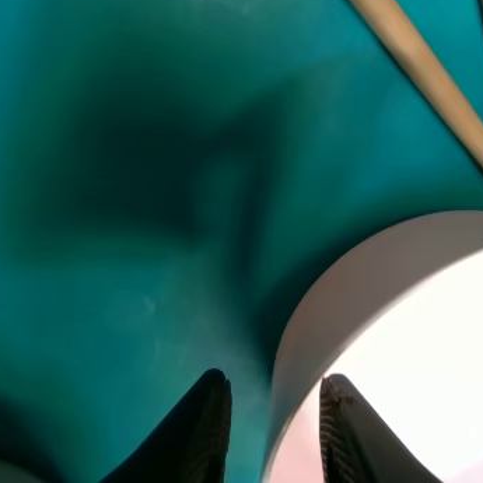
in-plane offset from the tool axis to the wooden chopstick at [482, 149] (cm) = 5 to the right / 4 up
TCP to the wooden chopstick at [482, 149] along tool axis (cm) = 5
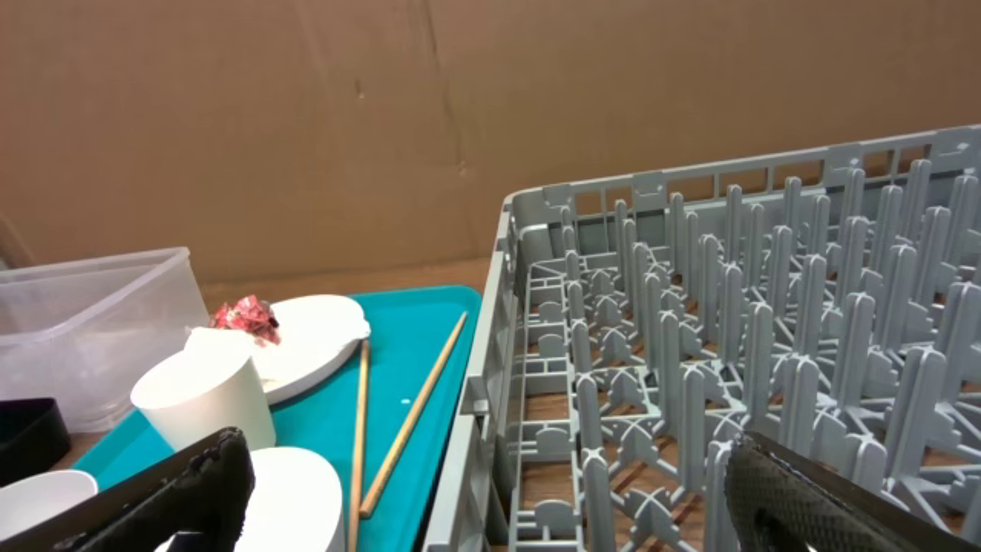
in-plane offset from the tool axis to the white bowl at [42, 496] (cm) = 30 to the left / 20 down
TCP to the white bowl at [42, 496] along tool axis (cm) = 16
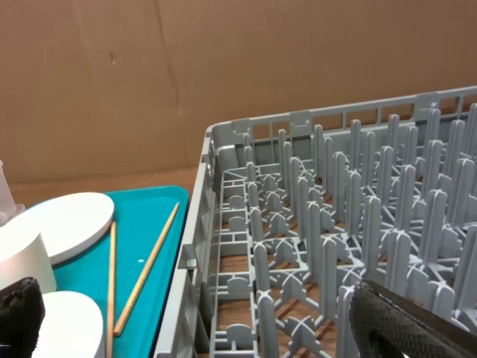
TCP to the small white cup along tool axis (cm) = 18
